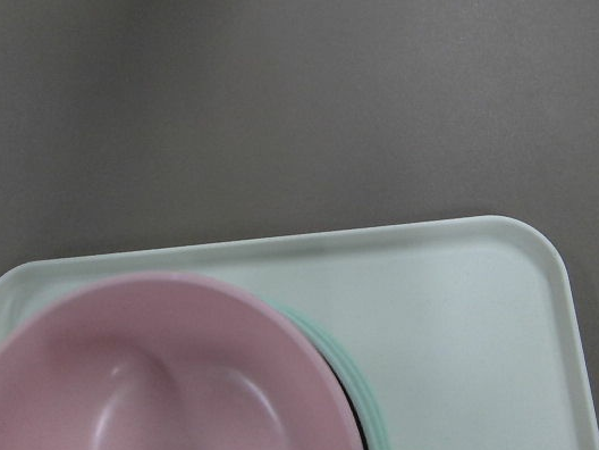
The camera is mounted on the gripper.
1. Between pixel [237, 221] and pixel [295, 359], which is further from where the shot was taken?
Pixel [237, 221]
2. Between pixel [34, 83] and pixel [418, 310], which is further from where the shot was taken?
Pixel [34, 83]
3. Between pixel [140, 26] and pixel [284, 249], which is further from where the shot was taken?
Pixel [140, 26]
